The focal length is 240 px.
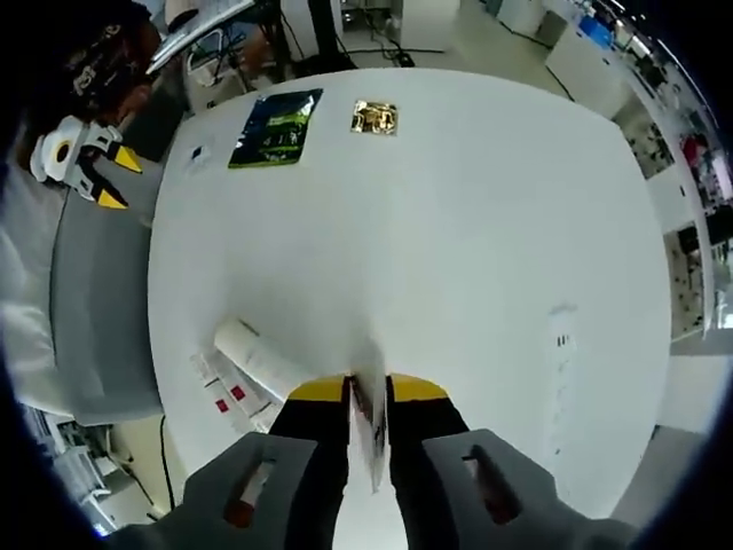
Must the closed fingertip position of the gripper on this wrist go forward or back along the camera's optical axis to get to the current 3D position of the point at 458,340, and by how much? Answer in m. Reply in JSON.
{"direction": "forward", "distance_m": 0.119}

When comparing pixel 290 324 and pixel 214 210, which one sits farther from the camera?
pixel 214 210

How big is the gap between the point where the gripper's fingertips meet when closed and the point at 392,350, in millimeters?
123

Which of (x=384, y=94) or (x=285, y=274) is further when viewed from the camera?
(x=384, y=94)

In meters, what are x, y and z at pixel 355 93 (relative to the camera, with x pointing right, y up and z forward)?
(-0.020, 0.278, 0.306)

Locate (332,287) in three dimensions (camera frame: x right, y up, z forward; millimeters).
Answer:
(-39, -17, 259)

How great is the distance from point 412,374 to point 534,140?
1.328 ft

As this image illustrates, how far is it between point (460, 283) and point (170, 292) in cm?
38.8

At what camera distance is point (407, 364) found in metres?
0.244

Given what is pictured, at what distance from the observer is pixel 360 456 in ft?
0.741

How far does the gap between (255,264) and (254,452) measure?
0.247 m

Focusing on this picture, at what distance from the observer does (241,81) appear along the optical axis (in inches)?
43.46

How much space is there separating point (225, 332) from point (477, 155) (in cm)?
38.2

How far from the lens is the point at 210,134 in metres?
0.303

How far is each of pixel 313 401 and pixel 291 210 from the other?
0.238 meters

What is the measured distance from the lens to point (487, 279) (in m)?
0.257

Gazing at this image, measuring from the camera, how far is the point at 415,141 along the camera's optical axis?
0.288 meters

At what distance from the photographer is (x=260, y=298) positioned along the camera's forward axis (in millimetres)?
258

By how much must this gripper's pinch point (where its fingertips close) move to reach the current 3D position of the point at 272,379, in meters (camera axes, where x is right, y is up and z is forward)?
(-0.106, -0.051, 0.079)

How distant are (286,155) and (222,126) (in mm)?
169

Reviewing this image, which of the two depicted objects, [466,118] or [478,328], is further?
[466,118]

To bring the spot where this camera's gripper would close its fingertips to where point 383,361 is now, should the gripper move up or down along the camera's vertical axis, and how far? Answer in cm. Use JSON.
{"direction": "down", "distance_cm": 4.1}

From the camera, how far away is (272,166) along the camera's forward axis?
0.937 ft

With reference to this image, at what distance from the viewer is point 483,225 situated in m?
0.268

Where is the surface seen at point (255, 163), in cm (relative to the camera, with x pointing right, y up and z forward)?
(-15.5, 14.8, 28.4)
